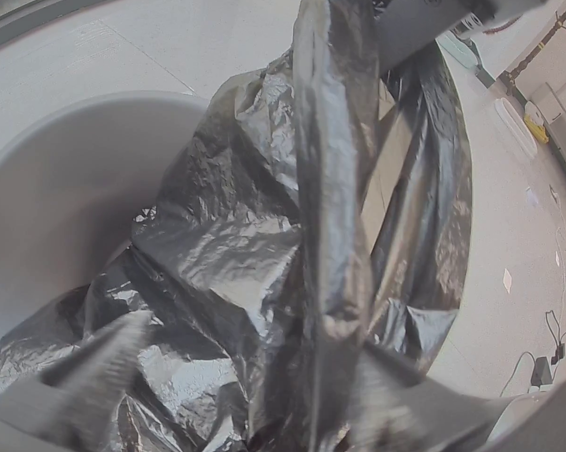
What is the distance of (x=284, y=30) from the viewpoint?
631mm

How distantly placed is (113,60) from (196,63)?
0.637 ft

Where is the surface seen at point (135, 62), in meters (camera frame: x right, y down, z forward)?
(-0.309, -0.362, 0.397)

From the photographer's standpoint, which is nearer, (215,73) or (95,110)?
(95,110)

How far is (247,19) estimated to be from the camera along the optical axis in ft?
1.943

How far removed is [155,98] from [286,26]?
774 mm

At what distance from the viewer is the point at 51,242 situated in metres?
0.137

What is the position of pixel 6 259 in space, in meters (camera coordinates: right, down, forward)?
(-0.179, 0.030, 0.098)

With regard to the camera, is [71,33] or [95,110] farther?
[71,33]

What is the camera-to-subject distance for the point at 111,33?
39.4cm

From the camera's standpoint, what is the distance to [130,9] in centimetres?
44.0

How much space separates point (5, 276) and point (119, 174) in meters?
0.115

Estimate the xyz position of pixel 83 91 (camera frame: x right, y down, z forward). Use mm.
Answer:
(-382, -264, 329)

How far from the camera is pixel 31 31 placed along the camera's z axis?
0.295 meters

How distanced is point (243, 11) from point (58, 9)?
576 millimetres

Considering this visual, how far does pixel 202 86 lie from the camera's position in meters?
0.443

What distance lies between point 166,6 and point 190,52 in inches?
10.40

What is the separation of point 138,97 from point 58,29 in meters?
0.685

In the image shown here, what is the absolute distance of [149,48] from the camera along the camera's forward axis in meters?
0.422

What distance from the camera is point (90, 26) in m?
0.375
